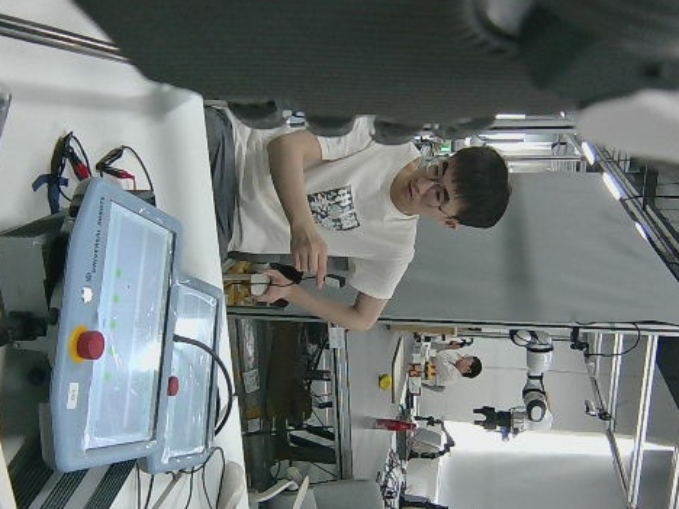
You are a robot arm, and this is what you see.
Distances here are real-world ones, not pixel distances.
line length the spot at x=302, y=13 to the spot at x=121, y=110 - 90 centimetres
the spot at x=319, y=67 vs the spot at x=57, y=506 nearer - The spot at x=319, y=67
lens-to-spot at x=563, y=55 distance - 8 centimetres
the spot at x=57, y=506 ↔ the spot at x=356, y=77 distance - 71 centimetres
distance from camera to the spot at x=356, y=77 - 9 centimetres
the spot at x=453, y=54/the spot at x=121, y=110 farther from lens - The spot at x=121, y=110
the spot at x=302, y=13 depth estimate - 8 centimetres
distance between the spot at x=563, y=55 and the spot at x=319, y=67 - 3 centimetres
